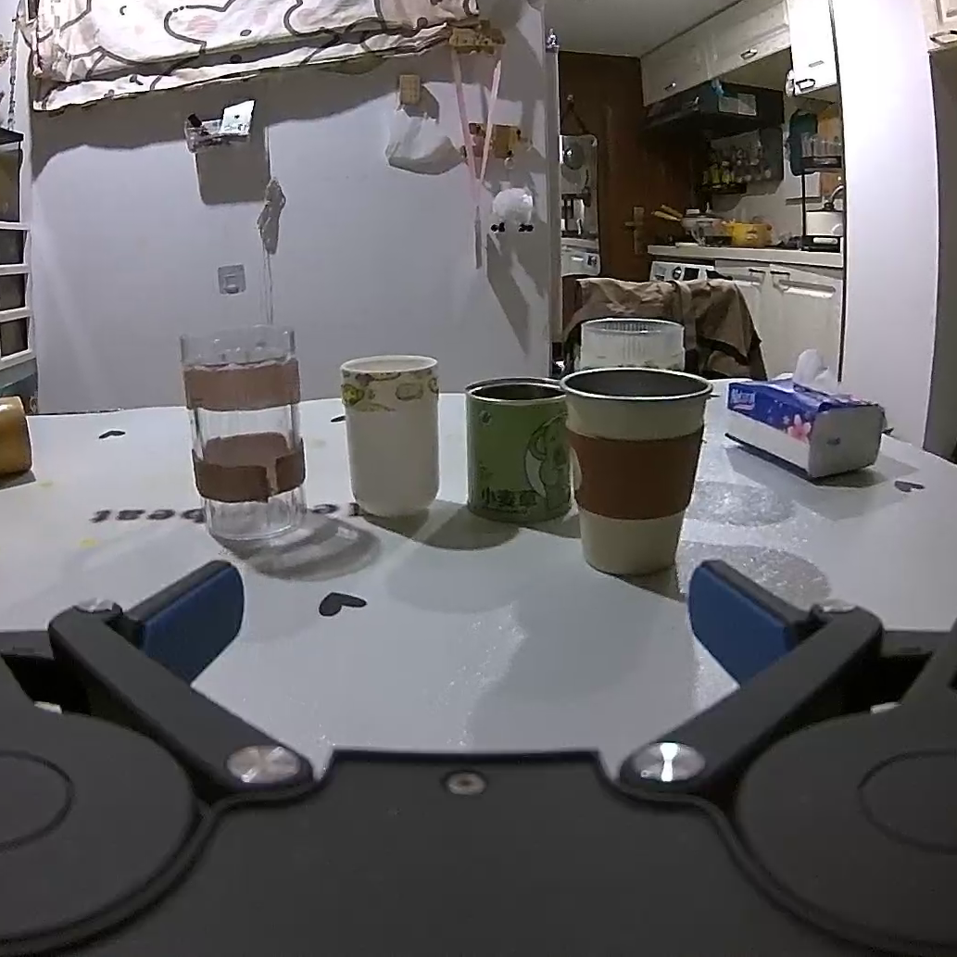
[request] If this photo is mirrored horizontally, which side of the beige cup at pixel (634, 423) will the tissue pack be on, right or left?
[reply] left
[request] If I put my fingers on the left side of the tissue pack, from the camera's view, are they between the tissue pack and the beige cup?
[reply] yes
